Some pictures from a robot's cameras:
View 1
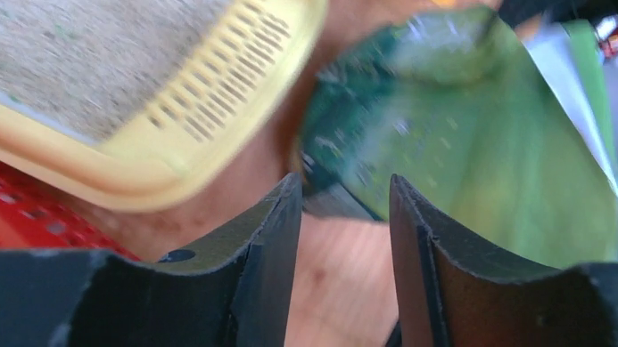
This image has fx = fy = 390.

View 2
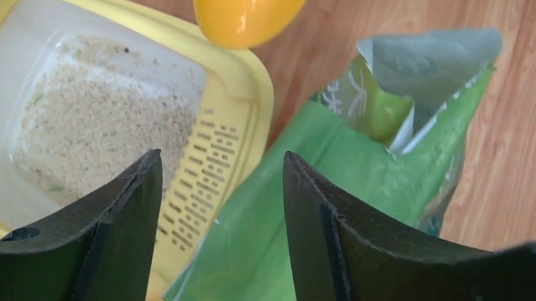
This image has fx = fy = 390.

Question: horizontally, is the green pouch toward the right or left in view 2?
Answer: Right

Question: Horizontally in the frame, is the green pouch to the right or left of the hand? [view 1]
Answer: Right

